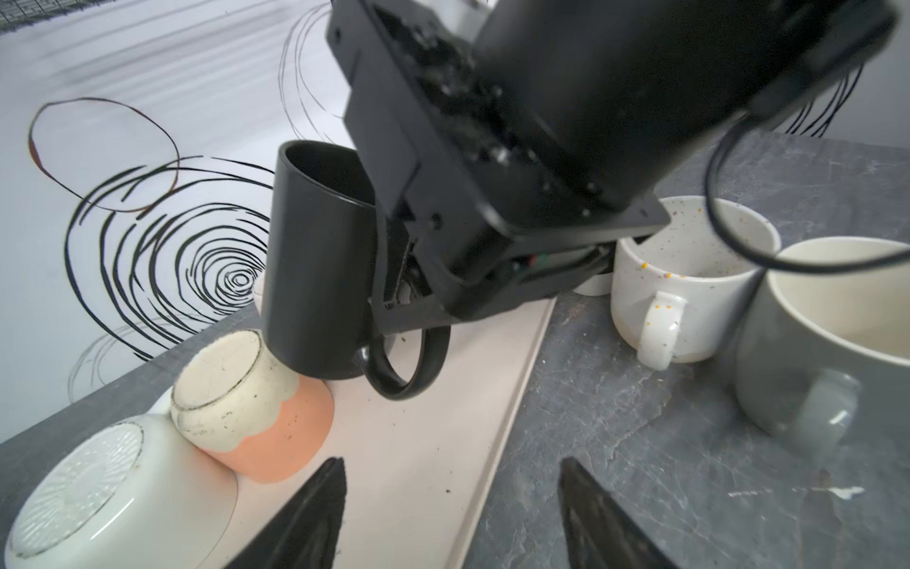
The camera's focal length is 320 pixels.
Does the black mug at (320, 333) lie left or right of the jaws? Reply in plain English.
In the photo, the black mug at (320, 333) is found to the left of the gripper.
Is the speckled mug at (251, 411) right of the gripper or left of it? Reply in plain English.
In this image, the speckled mug at (251, 411) sits on the gripper's left.
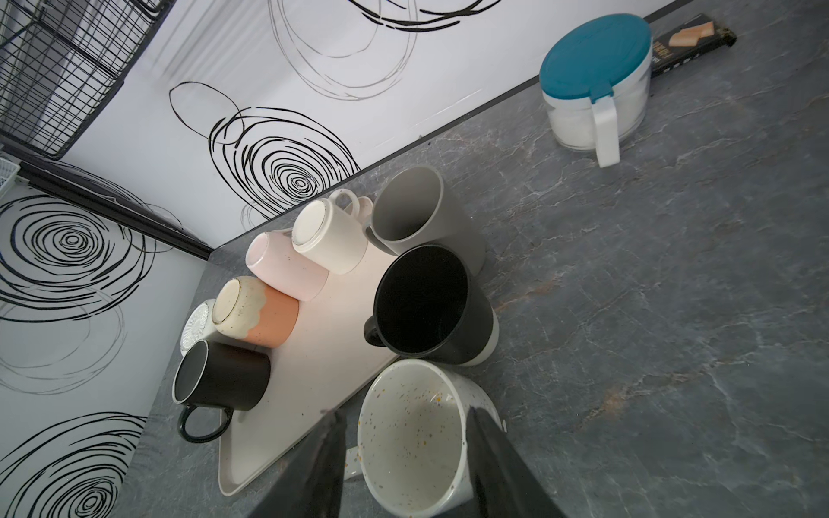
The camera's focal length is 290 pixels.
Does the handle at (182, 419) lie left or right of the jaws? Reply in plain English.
In the photo, the handle at (182, 419) is found to the left of the gripper.
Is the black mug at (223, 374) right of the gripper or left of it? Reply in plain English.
In this image, the black mug at (223, 374) sits on the gripper's left.
